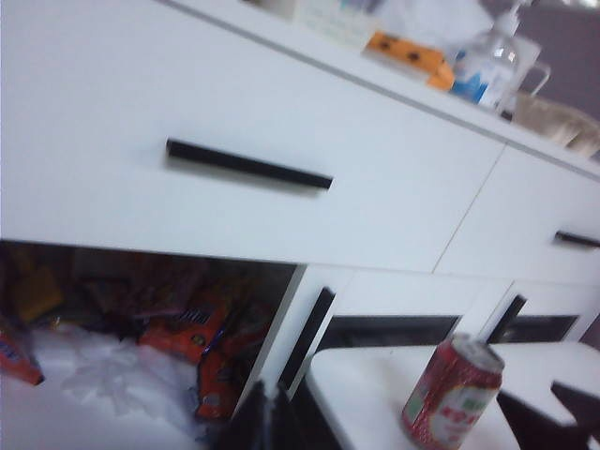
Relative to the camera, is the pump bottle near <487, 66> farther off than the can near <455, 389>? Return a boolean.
true
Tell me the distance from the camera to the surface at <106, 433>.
26.4 in
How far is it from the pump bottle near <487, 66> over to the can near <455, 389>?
16.7 in
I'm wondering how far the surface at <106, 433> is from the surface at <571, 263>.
32.6 in
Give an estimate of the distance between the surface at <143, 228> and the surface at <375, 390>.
12.6 in
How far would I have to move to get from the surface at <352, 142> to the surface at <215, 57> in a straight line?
6.0 in
